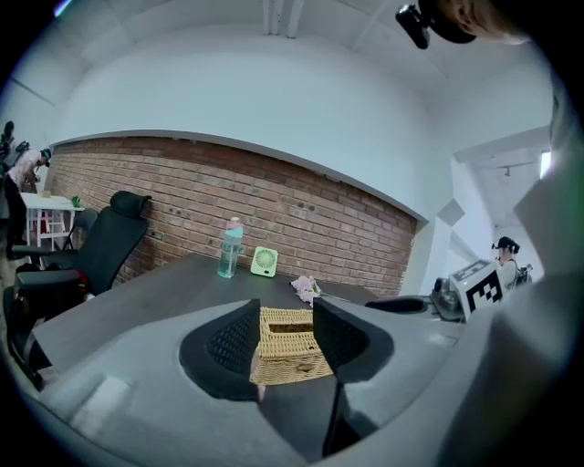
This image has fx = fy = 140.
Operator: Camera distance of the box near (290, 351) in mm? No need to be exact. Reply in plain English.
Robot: The distance between the camera and the box near (290, 351) comes out to 182 mm.
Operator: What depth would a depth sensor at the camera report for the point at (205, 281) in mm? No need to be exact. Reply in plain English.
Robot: The depth at the point at (205, 281) is 484 mm.
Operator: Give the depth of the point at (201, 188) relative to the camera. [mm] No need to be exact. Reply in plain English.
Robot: The point at (201, 188) sits 738 mm from the camera.
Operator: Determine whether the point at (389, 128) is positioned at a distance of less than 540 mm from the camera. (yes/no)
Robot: No.
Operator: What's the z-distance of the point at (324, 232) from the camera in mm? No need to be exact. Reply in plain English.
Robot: The distance between the camera and the point at (324, 232) comes out to 883 mm.
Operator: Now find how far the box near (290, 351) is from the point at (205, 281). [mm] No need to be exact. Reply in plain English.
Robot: The point at (205, 281) and the box near (290, 351) are 455 mm apart.
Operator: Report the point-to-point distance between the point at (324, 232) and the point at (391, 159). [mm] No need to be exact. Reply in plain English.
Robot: The distance of the point at (324, 232) from the point at (391, 159) is about 752 mm.
